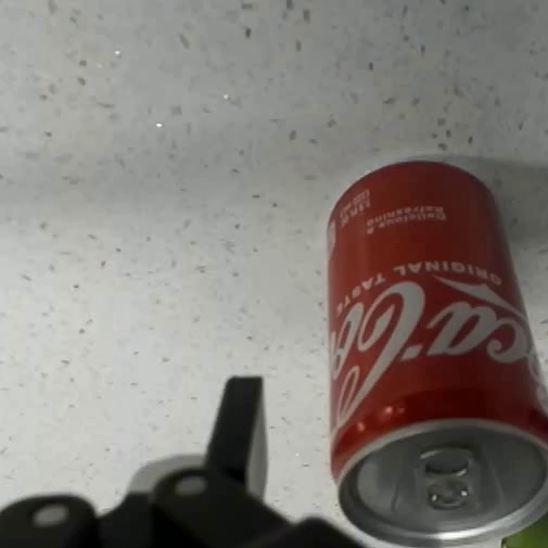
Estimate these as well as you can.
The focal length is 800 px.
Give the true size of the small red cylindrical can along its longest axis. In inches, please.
4.4
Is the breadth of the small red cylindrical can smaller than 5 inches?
yep
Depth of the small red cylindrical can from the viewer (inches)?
7.2
